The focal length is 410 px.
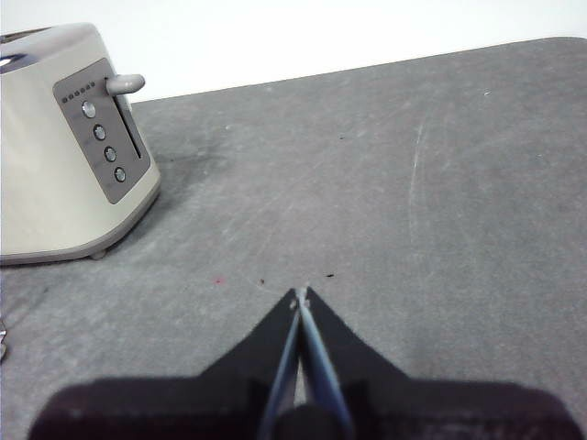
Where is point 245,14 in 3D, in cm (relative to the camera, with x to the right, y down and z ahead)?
(-9.0, -33.3, 67.6)

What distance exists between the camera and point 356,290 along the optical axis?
293 millimetres

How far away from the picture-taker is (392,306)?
0.275m

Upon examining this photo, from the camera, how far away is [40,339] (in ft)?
1.010

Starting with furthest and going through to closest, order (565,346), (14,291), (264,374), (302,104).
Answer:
(302,104), (14,291), (565,346), (264,374)

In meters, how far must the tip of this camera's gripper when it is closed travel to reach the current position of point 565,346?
0.185

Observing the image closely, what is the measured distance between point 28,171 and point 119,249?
10.3cm

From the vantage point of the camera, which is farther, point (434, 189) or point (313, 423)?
point (434, 189)

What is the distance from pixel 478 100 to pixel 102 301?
47.5cm

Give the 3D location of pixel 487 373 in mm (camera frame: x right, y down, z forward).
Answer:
(101, 84, 225)

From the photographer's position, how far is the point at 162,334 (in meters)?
0.292

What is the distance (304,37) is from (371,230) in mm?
471

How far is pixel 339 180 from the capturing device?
0.421 meters

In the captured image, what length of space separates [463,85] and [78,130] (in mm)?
478

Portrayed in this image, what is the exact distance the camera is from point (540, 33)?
2.185 ft

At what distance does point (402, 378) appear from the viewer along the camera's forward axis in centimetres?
7.9

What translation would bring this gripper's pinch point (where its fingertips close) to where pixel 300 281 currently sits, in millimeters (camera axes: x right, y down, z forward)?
(-1, 18, 187)

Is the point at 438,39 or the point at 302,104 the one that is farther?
the point at 438,39

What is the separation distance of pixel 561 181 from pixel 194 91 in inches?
24.29

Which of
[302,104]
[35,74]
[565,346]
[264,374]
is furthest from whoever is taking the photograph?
[302,104]

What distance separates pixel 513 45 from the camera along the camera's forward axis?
67.6 cm

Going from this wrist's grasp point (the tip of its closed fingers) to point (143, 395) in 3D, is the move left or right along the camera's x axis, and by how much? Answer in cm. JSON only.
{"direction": "left", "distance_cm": 2.2}

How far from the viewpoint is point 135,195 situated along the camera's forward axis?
1.300ft

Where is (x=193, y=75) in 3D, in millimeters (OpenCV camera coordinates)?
(-193, -256, 743)

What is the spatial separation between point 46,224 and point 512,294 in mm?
358

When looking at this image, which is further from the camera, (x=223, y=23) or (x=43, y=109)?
(x=223, y=23)

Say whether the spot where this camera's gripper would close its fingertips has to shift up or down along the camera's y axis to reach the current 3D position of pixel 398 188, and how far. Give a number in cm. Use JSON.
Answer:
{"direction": "up", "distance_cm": 5.8}
